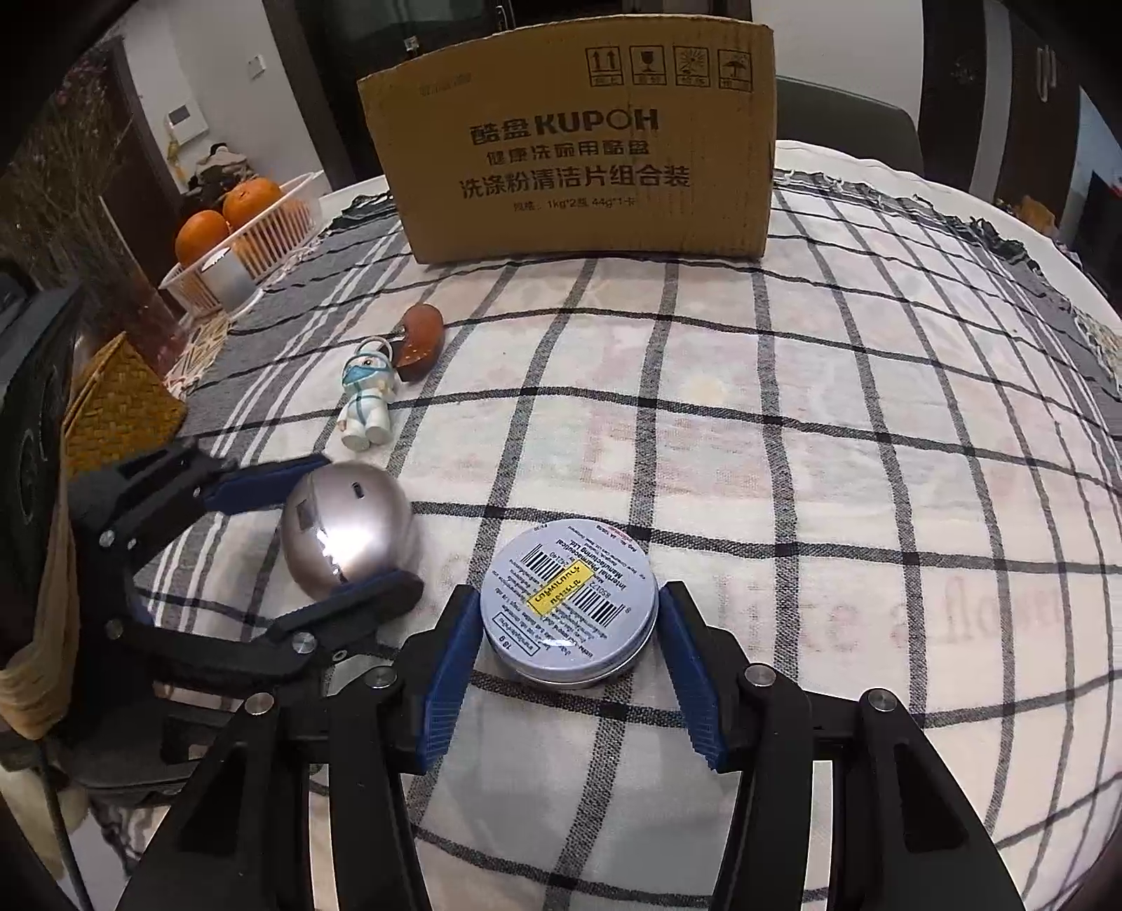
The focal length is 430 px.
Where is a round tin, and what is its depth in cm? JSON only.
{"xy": [570, 608], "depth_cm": 10.9}
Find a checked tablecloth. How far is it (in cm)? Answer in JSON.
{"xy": [807, 435], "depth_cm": 15.3}
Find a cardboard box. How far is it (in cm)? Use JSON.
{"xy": [583, 148], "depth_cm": 17.7}
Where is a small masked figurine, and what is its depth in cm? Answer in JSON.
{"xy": [365, 407], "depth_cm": 17.6}
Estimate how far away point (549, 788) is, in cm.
10.3
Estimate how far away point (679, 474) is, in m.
0.153
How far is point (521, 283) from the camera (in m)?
0.237
